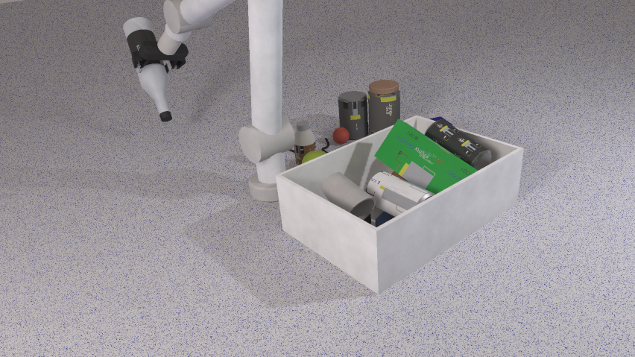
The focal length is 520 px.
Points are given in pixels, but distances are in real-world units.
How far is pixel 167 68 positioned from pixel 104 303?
79.0 centimetres

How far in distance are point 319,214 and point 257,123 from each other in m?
0.263

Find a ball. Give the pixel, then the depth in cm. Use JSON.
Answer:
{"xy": [340, 136], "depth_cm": 130.6}

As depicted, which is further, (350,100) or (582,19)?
(582,19)

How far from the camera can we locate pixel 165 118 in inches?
55.15

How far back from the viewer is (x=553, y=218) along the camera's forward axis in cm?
96.7

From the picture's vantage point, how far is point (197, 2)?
110.6cm

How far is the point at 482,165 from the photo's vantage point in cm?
98.0

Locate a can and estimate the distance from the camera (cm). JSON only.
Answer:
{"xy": [395, 193], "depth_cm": 90.1}

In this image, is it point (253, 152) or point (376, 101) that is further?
point (376, 101)

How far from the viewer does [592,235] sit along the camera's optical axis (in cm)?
90.9

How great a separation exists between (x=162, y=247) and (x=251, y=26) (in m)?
0.442

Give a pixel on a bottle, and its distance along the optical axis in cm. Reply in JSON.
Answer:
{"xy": [303, 141], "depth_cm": 117.6}

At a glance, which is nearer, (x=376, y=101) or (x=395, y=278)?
(x=395, y=278)

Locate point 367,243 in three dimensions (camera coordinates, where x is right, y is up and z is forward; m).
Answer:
(0.077, -0.099, 0.791)

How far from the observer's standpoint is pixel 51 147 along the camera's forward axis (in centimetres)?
147.0

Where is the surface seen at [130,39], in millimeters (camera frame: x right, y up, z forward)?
(-513, 381, 1430)

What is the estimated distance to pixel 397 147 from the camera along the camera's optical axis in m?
0.988

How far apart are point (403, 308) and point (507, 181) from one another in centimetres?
34.0

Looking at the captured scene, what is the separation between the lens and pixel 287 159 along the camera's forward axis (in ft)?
4.203
